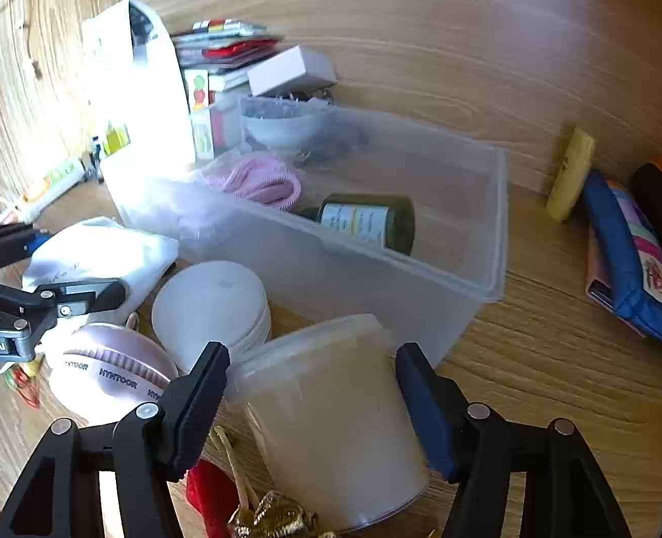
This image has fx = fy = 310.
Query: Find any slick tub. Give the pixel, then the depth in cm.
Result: (x=330, y=421), 8.6cm
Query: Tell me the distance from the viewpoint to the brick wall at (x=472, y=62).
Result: not in this picture
